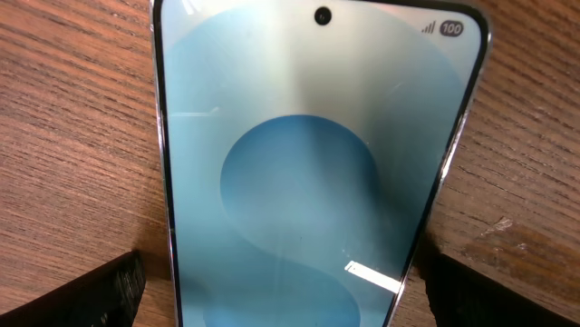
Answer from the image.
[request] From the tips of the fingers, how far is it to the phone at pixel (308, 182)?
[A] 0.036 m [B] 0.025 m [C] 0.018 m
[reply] A
